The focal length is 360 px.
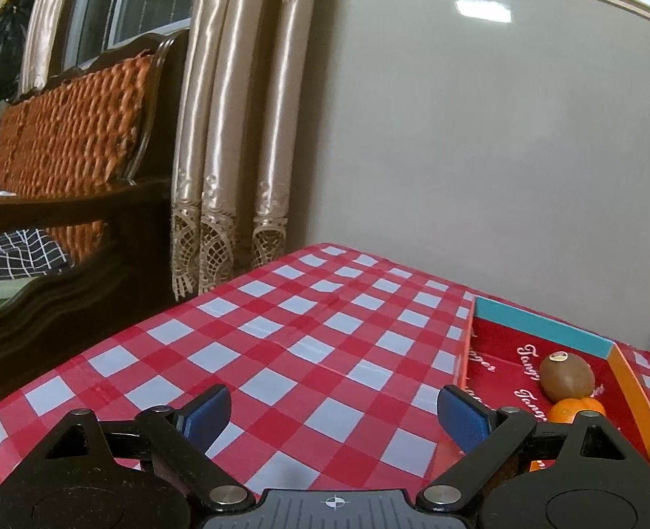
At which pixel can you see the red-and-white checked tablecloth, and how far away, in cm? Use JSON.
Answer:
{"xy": [287, 335], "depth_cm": 31.2}

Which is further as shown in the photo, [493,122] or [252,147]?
[252,147]

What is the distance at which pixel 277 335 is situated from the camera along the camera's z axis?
0.311 m

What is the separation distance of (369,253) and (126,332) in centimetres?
41.9

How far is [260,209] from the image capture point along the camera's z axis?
23.39 inches

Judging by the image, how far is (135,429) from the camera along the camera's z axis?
0.082 meters

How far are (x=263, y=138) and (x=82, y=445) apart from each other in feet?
1.807

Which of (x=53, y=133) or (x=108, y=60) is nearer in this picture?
(x=108, y=60)

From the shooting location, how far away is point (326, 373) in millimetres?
271

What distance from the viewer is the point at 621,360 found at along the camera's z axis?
24.2 cm

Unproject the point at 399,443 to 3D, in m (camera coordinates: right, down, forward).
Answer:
(0.047, 0.113, 0.209)

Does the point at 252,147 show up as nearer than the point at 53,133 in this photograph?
Yes

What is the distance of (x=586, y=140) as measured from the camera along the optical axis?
0.400 meters

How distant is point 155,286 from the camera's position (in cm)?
64.7

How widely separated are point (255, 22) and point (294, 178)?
0.287m

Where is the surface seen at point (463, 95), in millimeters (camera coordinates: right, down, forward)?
(202, -256, 476)

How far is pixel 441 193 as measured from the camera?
20.82 inches

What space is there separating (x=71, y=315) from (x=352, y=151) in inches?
21.73
